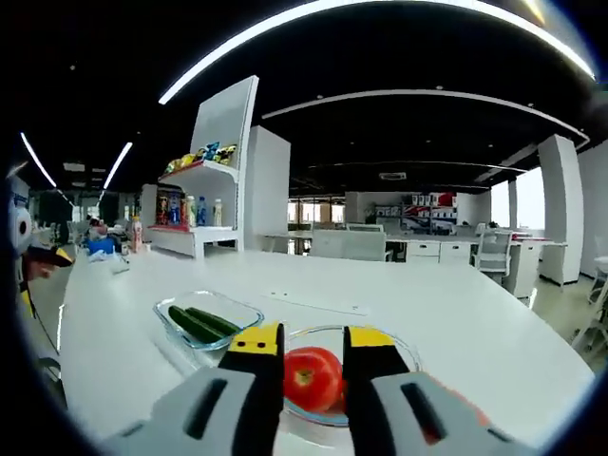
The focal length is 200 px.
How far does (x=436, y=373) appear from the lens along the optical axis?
0.188 meters

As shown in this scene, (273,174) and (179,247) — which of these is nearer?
(179,247)

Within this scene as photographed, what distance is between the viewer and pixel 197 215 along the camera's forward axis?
1.232m

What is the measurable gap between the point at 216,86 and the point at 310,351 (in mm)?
3197

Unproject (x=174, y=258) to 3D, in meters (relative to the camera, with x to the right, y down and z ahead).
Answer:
(-0.766, 0.162, 0.864)

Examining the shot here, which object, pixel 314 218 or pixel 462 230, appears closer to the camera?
pixel 462 230

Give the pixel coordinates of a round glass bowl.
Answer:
[403,351]

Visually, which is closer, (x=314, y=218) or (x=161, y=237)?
(x=161, y=237)

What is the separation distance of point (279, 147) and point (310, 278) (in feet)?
10.724

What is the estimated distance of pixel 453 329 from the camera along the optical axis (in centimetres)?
29.3

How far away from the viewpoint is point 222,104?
1277mm

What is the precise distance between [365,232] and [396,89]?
226.9 centimetres

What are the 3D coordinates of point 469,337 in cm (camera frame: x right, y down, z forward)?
(28.2, 20.2, 24.8)

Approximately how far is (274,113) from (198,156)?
2384mm

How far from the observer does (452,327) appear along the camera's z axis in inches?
11.79

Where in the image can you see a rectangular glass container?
(239, 309)

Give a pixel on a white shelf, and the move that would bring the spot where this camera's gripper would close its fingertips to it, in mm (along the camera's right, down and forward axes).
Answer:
[204,172], offset (-701, -400, 926)

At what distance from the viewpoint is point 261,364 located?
6.6 cm

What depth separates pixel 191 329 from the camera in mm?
250

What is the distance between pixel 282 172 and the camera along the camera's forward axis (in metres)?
3.542
